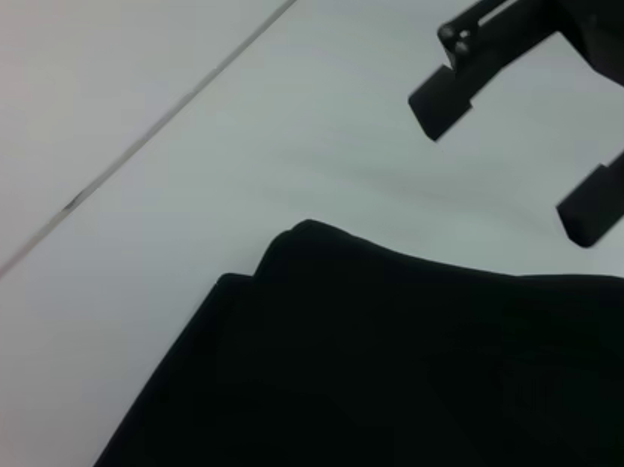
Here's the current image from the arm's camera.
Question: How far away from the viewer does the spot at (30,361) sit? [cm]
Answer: ~36.9 centimetres

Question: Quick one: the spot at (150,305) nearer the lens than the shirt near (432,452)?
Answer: no

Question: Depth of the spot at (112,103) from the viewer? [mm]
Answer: ~528 millimetres

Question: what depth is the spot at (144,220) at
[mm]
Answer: ~443 millimetres

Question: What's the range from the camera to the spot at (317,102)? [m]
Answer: ~0.536 metres

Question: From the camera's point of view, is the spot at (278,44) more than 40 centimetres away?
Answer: yes

